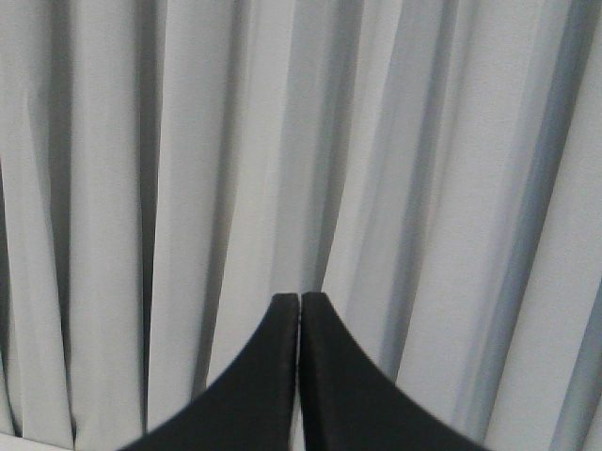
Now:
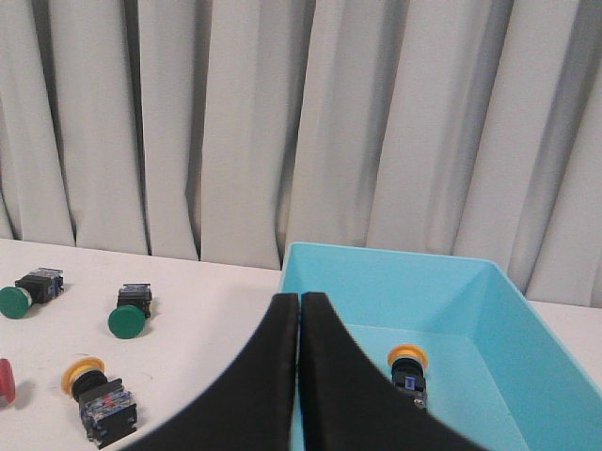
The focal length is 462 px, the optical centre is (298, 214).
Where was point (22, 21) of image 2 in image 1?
[41, 253]
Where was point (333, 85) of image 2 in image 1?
hidden
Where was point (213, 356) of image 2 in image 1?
out of view
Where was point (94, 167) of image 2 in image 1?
[98, 383]
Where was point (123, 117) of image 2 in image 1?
[131, 342]
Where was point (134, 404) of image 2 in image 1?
out of view
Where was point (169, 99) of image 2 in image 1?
[177, 334]
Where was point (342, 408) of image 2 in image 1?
on the gripper
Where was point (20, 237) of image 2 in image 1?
[20, 432]
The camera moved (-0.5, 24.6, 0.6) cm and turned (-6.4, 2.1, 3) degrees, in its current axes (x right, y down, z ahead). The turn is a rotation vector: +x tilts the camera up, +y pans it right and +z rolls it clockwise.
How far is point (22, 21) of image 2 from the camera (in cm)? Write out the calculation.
Same point in image 1: (41, 253)
Lens distortion: small
Corrected for the turn = (41, 253) rotated by (6.4, -2.1, -3) degrees = (21, 216)
Shift in y = 216 - 21 = 195 px
Pixels from centre = 216 - 214 = 2 px
Depth = (focal length * move down - pixels from centre * move ahead) / shift = (462 * 24.6 - 2 * 0.6) / 195 = (11365.2 - 1.2) / 195 = 11364 / 195 = 58.3 cm
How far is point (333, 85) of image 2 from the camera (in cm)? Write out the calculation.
Same point in image 1: hidden, so can't triangulate
Estimated depth ≈ 58.3 cm
